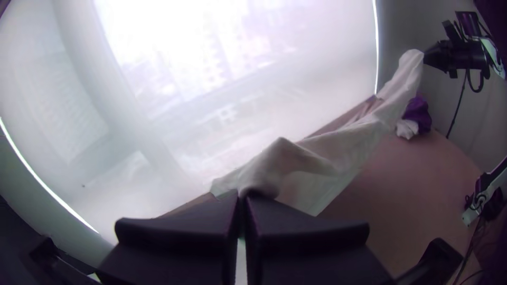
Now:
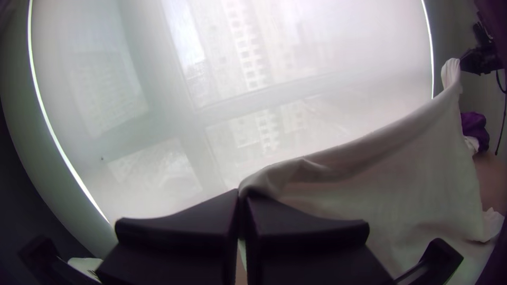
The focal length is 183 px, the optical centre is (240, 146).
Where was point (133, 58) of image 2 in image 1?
[89, 97]
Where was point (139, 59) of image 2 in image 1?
[94, 97]
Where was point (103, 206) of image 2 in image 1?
[92, 221]
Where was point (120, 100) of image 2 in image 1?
[86, 134]
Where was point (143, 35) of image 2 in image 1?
[93, 75]
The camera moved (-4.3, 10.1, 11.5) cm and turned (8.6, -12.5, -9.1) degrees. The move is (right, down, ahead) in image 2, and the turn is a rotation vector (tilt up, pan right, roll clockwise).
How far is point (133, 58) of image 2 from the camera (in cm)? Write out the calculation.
In image 1: (89, 97)
Lens distortion: too large to triangulate
Depth ≈ 41.0 cm
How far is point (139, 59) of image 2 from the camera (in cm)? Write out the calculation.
In image 1: (94, 97)
Lens distortion: too large to triangulate
Depth ≈ 41.5 cm
